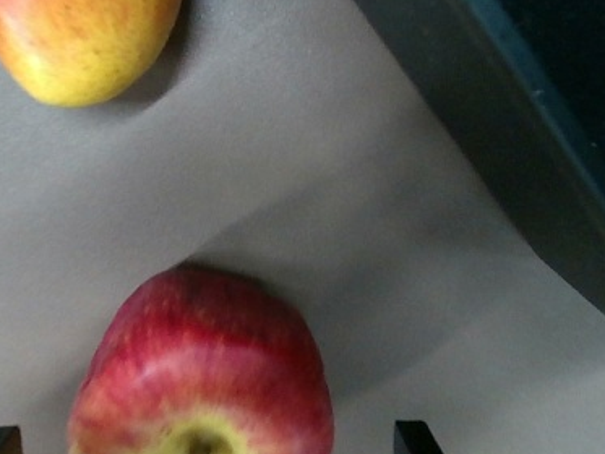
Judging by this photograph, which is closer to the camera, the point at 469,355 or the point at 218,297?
the point at 218,297

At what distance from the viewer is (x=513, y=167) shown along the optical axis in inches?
5.65

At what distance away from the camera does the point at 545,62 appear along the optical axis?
18.8 centimetres

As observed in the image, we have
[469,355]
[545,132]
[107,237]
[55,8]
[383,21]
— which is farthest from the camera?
[469,355]

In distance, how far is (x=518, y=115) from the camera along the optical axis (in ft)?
0.36

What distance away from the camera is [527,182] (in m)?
0.14

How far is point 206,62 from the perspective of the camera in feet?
0.59

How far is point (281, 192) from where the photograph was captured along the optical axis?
192mm

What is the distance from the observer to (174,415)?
0.14 metres

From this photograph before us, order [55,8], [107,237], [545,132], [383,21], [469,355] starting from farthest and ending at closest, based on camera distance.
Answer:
1. [469,355]
2. [107,237]
3. [383,21]
4. [55,8]
5. [545,132]

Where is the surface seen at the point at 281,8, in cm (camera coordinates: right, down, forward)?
(-0.6, -6.3, 17.8)

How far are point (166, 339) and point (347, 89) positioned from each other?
91 mm

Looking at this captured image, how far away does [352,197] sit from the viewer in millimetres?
195

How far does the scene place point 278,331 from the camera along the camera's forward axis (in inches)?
6.15

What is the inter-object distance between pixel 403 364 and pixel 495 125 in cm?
10.4

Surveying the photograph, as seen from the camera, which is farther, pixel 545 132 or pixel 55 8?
pixel 55 8

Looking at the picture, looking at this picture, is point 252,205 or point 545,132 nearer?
point 545,132

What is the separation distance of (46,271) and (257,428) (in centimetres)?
8.8

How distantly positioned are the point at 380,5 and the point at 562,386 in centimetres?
14.5

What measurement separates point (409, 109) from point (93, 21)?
0.10 metres

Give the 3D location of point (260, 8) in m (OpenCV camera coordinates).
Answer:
(-0.012, -0.062, 0.177)

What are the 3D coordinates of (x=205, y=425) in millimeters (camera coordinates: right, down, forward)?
(-23, 45, 145)

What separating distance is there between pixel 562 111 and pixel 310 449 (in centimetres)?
9.4
